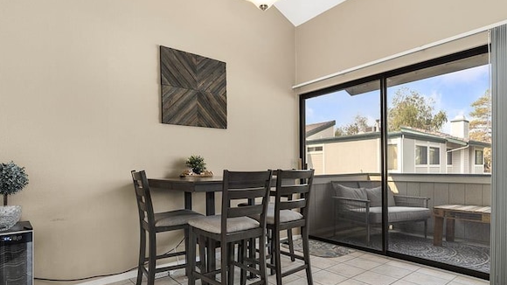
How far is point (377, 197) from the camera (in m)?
3.512
